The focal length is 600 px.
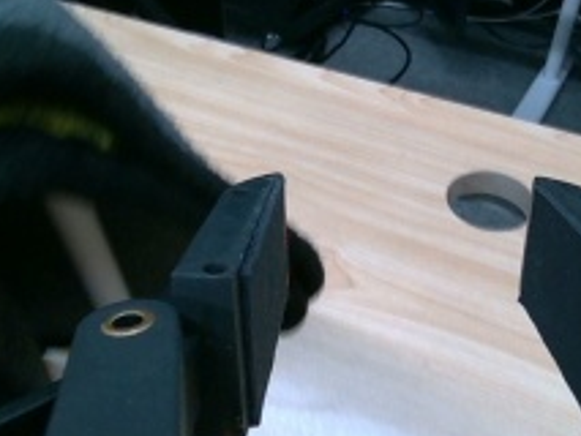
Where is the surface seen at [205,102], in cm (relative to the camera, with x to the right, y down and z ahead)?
(-5.6, -7.9, 41.0)

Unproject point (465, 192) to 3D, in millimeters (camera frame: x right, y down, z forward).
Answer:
(101, -15, 332)

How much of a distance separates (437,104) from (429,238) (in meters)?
0.126

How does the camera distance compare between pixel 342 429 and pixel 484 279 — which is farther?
pixel 484 279

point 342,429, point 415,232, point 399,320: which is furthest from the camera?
point 415,232

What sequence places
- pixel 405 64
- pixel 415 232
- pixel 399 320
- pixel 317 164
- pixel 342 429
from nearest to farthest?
pixel 342 429
pixel 399 320
pixel 415 232
pixel 317 164
pixel 405 64

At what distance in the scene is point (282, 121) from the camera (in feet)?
1.271

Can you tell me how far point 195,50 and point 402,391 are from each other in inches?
12.58

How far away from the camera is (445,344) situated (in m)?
0.258

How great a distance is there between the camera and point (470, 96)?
1.498 meters

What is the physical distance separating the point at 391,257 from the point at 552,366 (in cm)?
9.2

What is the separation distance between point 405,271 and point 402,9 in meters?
1.755

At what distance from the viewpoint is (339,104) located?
0.398 m

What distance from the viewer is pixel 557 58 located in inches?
56.48

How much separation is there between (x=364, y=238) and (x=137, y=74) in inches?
8.98

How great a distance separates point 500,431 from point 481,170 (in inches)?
6.41

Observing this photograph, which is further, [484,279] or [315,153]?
[315,153]

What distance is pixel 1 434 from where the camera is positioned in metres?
0.067

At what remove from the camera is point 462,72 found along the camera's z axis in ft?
5.209

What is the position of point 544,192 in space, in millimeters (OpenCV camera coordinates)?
(42, -4, 94)

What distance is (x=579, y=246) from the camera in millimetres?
82

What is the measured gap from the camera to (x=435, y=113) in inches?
15.14
